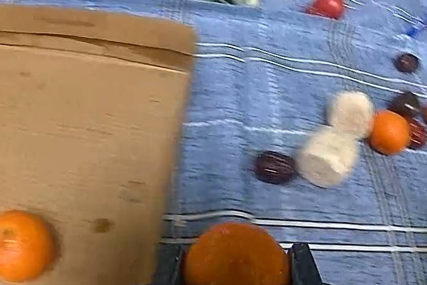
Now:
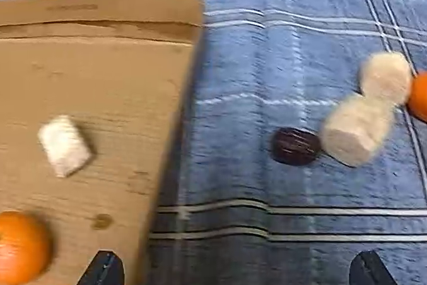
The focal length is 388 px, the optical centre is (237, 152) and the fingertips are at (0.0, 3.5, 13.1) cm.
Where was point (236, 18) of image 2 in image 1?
[218, 51]
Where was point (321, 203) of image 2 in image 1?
[296, 217]
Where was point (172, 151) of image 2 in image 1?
[167, 166]
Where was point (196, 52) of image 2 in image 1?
[186, 79]
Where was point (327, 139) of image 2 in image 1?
[303, 163]
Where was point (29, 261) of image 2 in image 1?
[36, 259]
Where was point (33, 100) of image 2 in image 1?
[26, 107]
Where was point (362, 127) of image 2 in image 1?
[335, 154]
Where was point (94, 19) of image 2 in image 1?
[88, 36]
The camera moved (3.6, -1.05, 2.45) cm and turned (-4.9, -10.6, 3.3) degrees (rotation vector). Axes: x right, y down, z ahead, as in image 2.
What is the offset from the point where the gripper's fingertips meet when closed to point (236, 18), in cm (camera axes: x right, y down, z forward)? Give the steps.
In image 1: (218, 51)
Lens distortion: small
With the camera's turn undone = (218, 51) rotated by (4.9, 10.6, -3.3) degrees = (284, 13)
Disparity in x = 284 - 236 = 48 px
Pixels from centre = 284 - 237 = 47 px
Depth = (focal length * move right - pixels from centre * move ahead) / disparity = (388 * 3.6 - 47 * 2.45) / 48 = (1396.8 - 115.15) / 48 = 1281.65 / 48 = 26.7 cm
Right of the camera ~ -0.1 cm
Down from the camera ~ -9.6 cm
Offset = (right, down, depth) - fingertips = (-0.1, -9.6, 26.7) - (0.0, 3.5, 13.1) = (-0.1, -13.1, 13.6) cm
Would the fingertips close on that exact spot? no
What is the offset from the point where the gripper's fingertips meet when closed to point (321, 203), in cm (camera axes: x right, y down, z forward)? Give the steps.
In image 1: (296, 217)
Lens distortion: small
With the camera's turn undone = (296, 217) rotated by (4.9, 10.6, -3.3) degrees = (374, 180)
Disparity in x = 374 - 321 = 53 px
Pixels from centre = 374 - 237 = 137 px
Depth = (focal length * move right - pixels from centre * move ahead) / disparity = (388 * 3.6 - 137 * 2.45) / 53 = (1396.8 - 335.65) / 53 = 1061.15 / 53 = 20.0 cm
Right of the camera = (x - centre x) * depth / focal length = (321 - 237) * 20.0 / 388 = 4.3 cm
Down from the camera = (y - centre y) * depth / focal length = (203 - 152) * 20.0 / 388 = 2.6 cm
Offset = (right, down, depth) - fingertips = (4.3, 2.6, 20.0) - (0.0, 3.5, 13.1) = (4.3, -0.9, 6.9) cm
Would the fingertips close on that exact spot? no
